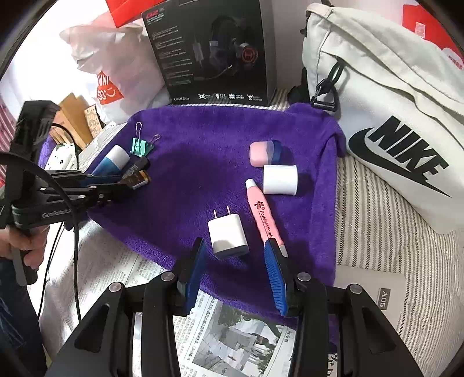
Does the white roll at (279, 179) come in narrower than 0.01m? (Y/N)
N
What should the robot do to move the white plug charger at (227, 235) to where the pink pen at (265, 216) is? Give the distances along the camera's left/right, up/down and forward/back. No need to be exact.
right 0.03m, then up 0.01m, then forward 0.02m
